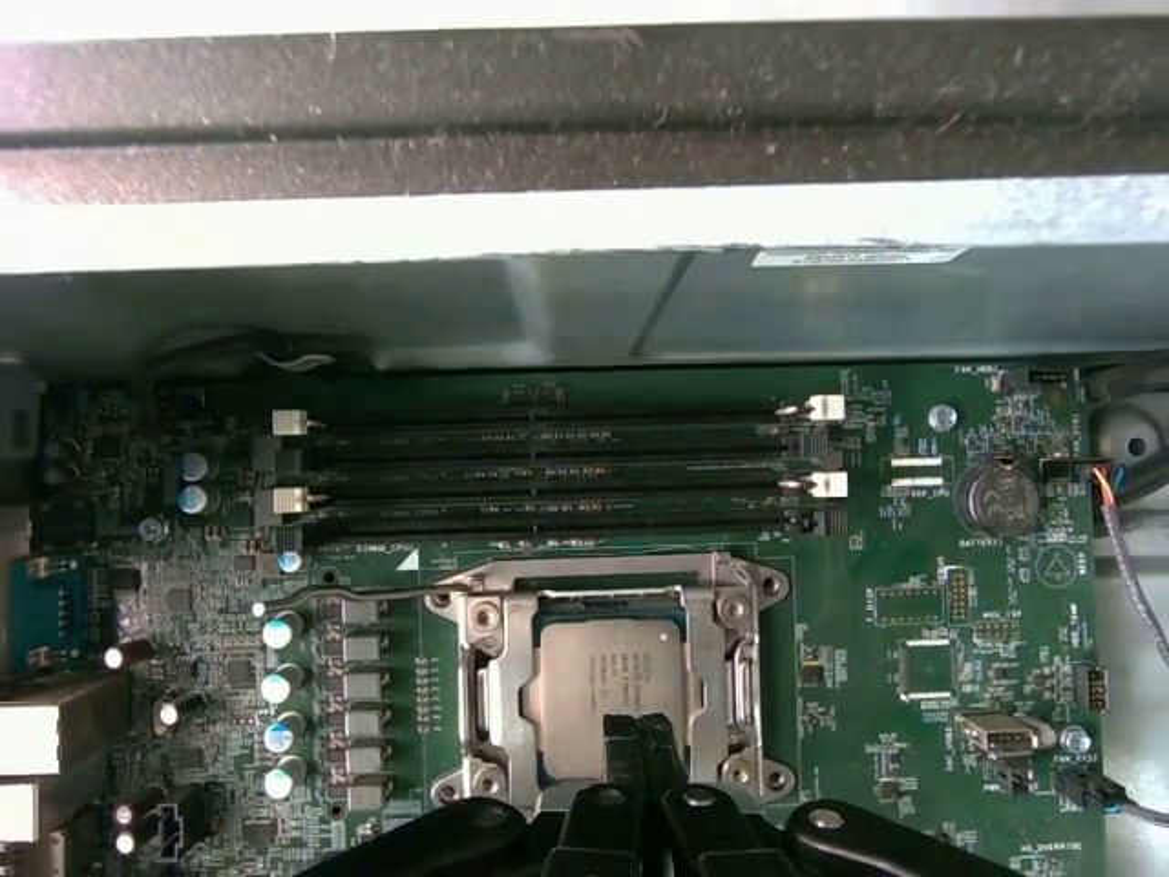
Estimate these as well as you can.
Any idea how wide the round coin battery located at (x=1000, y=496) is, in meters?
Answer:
0.024 m.
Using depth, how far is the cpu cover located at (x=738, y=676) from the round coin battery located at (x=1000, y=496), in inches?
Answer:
3.6 in.
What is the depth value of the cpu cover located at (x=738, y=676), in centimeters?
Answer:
20.1 cm.
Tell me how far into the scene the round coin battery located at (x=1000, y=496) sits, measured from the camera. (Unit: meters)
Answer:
0.205 m.
